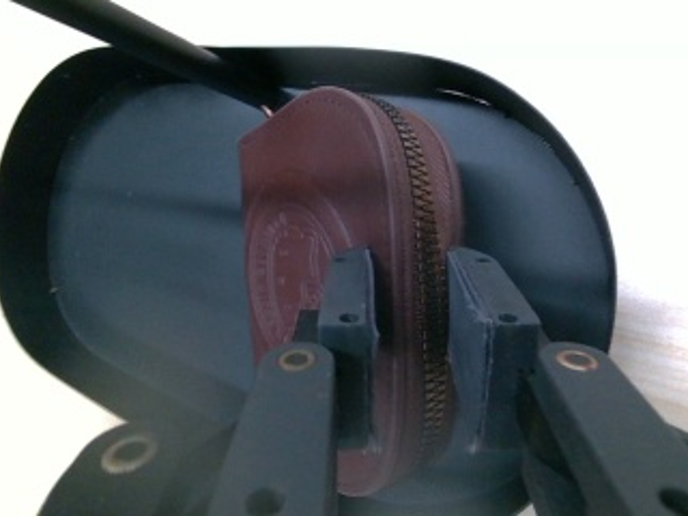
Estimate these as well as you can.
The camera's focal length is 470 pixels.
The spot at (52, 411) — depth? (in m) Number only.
0.265
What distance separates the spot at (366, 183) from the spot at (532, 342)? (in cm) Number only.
5.3
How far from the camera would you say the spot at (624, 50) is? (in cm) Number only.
13.7
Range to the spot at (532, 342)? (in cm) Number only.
7.3
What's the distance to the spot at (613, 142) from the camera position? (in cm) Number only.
13.7
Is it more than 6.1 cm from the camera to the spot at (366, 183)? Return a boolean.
true
